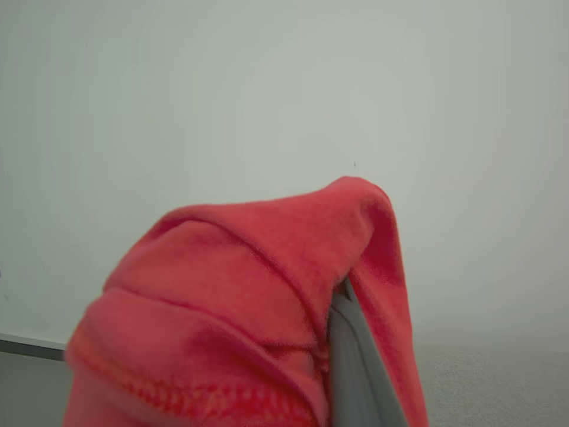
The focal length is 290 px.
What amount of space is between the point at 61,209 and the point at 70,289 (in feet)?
0.671

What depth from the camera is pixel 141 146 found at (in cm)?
66.2

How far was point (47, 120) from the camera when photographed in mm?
685

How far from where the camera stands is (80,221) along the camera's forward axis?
2.372 ft

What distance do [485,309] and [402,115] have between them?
19.15 inches

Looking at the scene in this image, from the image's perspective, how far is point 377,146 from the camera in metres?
0.581

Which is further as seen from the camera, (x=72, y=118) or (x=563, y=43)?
(x=72, y=118)

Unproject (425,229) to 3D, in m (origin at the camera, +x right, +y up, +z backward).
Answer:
(0.306, -0.035, -0.597)

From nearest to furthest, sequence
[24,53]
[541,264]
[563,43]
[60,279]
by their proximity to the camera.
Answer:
[563,43] → [541,264] → [24,53] → [60,279]

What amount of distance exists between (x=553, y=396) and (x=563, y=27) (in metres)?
0.629

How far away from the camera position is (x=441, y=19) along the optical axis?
0.516m

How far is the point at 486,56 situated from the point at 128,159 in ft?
2.456

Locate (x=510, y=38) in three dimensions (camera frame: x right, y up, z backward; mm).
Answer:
(415, 326, -500)

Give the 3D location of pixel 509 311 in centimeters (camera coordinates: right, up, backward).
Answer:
(52.9, -22.9, -60.1)

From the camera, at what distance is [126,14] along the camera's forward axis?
612 mm

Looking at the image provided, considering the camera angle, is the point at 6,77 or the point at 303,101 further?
the point at 6,77

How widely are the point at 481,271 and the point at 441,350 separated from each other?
301 mm

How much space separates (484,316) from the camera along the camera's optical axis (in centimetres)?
61.5

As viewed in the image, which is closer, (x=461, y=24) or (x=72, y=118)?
(x=461, y=24)

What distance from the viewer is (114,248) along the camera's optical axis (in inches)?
28.47

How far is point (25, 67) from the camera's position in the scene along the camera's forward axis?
2.195 feet

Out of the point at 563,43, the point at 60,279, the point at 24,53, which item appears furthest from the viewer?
the point at 60,279

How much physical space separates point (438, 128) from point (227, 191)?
45.3 cm
